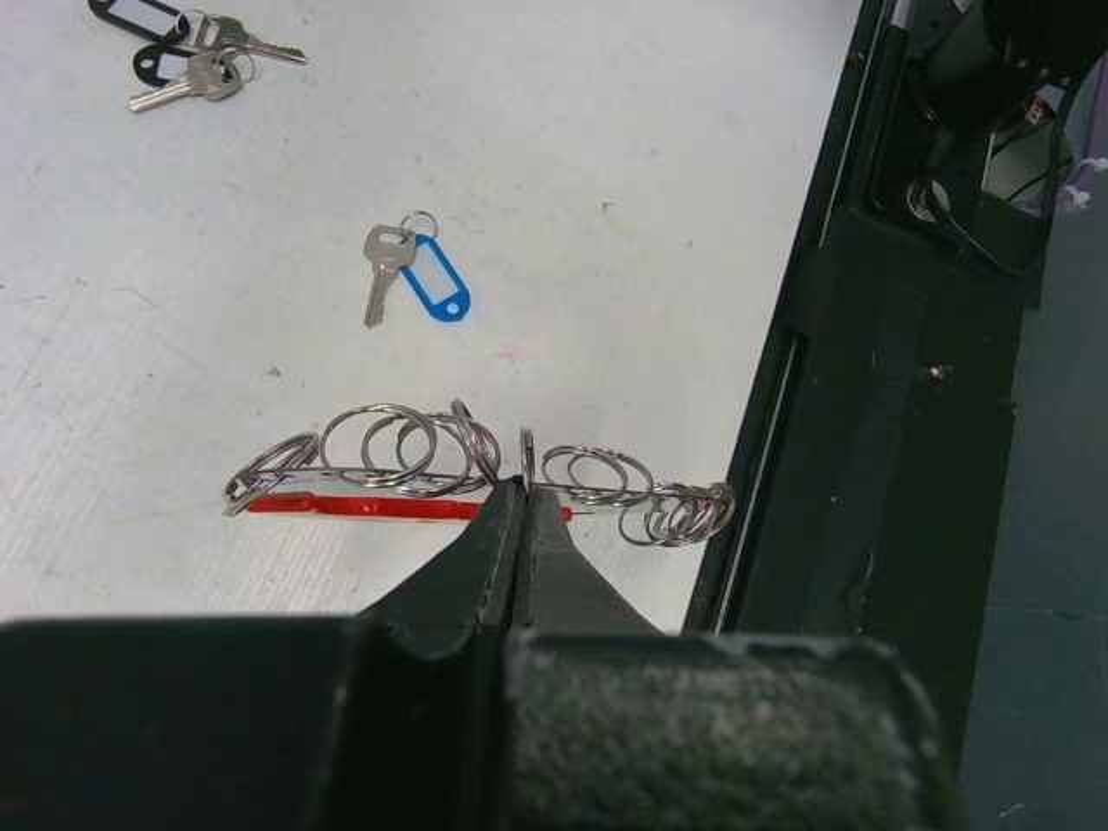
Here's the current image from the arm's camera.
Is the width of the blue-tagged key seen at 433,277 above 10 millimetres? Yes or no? yes
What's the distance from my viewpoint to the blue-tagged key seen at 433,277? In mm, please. The blue-tagged key seen at 433,277 sits about 334 millimetres away.
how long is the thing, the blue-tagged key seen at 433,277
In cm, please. My estimate is 4.1 centimetres.
